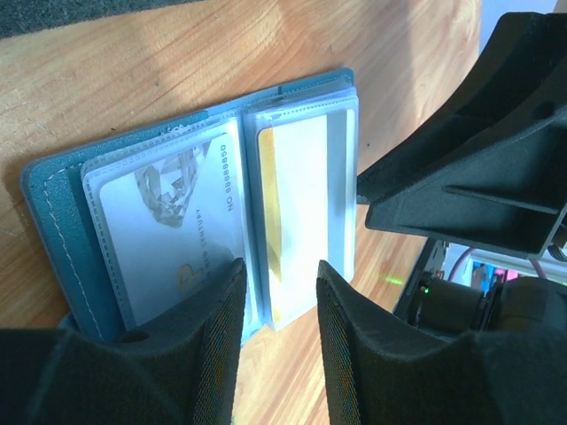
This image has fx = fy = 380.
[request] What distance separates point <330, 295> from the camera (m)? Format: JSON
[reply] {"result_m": 0.104}
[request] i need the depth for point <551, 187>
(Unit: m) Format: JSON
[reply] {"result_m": 0.167}
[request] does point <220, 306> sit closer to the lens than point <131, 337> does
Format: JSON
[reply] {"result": false}
